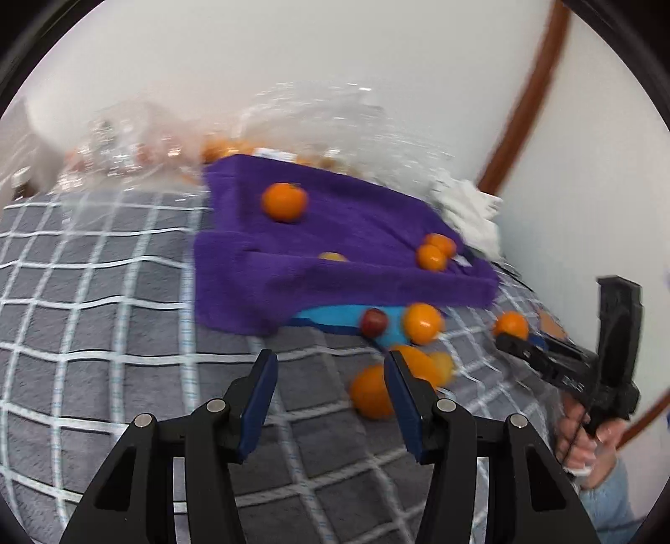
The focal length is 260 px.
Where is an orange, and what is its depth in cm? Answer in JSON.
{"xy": [284, 201], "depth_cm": 23.2}
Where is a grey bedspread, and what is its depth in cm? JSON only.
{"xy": [115, 327], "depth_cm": 11.0}
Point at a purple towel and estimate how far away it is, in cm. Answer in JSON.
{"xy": [261, 270], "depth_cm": 14.4}
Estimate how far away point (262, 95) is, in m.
0.32
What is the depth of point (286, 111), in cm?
34.0
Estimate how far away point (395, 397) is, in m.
0.09
